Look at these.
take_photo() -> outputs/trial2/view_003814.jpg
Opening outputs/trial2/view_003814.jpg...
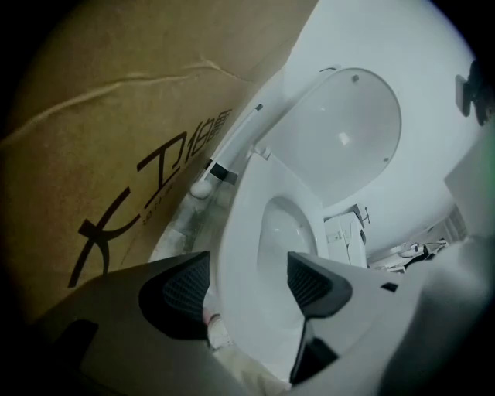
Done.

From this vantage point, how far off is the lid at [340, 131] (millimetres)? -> 224 millimeters
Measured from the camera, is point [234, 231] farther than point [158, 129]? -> yep
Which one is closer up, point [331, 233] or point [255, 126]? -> point [255, 126]
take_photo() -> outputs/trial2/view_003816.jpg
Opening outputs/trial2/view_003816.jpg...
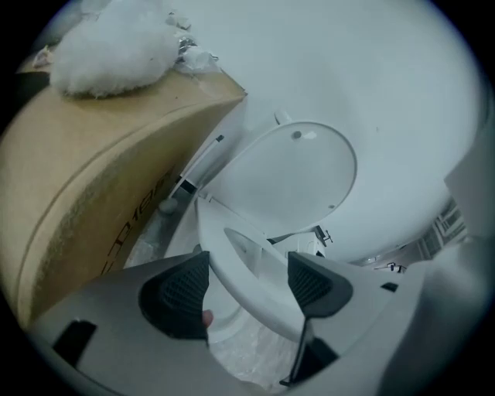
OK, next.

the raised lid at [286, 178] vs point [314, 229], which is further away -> point [314, 229]
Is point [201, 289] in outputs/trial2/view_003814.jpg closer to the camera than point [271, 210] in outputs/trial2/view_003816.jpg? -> yep
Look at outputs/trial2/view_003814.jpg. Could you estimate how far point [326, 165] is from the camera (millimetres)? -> 293 millimeters
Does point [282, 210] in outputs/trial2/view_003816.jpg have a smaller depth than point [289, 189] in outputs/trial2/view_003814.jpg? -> nope
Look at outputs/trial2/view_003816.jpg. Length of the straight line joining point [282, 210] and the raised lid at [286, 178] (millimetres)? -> 124 millimeters
